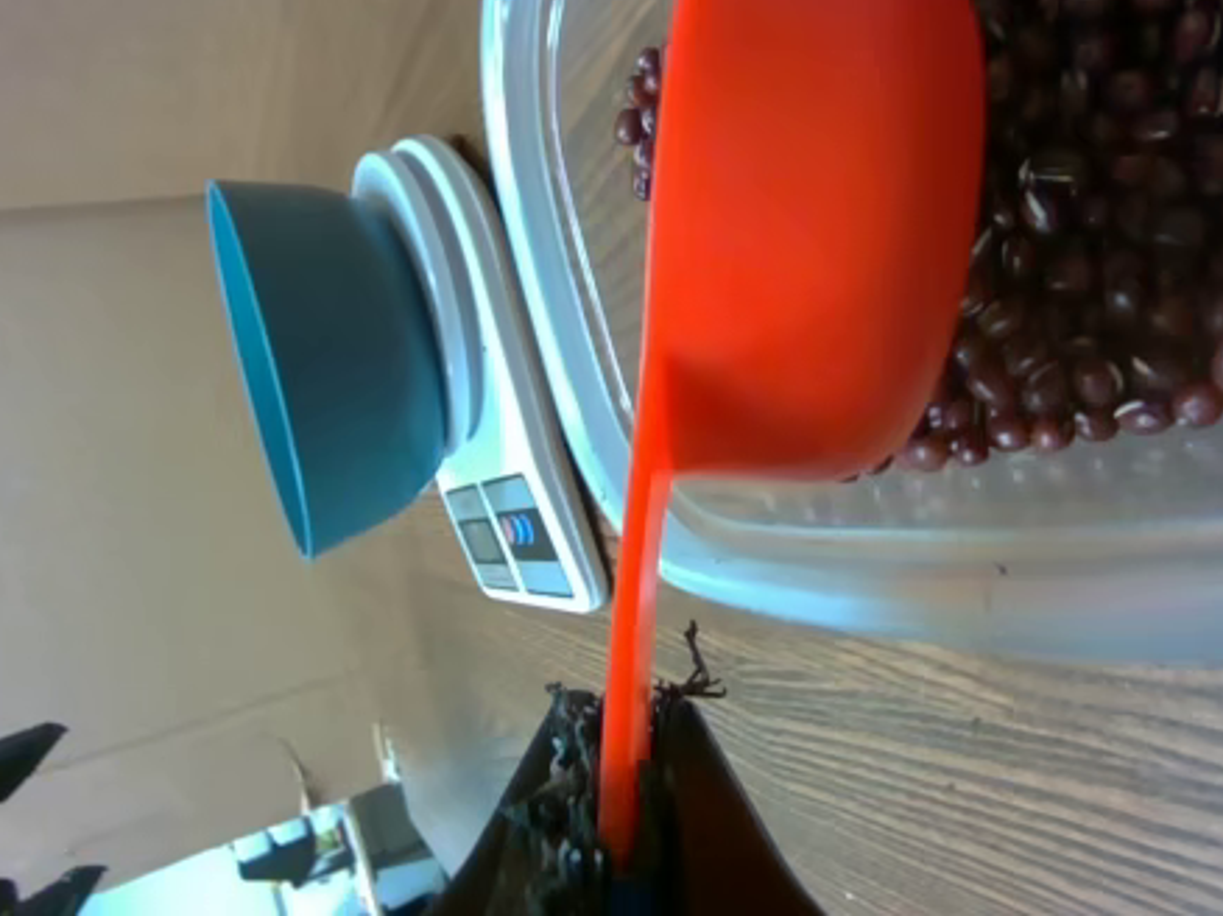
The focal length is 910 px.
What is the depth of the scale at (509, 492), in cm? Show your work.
Actual size ≈ 21.3 cm
Opposite edges: (404, 140), (546, 608)
Apparent size = √((546 - 404)² + (608 - 140)²) = 489 px
Distance from the camera = focal length · actual size / apparent size = 910 · 21.3 / 489 = 39.6 cm
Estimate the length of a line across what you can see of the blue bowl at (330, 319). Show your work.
Actual size ≈ 14.0 cm
Opposite edges: (290, 186), (386, 519)
Apparent size = √((386 - 290)² + (519 - 186)²) = 347 px
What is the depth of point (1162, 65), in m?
0.11
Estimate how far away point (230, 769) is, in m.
1.07
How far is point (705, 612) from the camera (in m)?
0.30
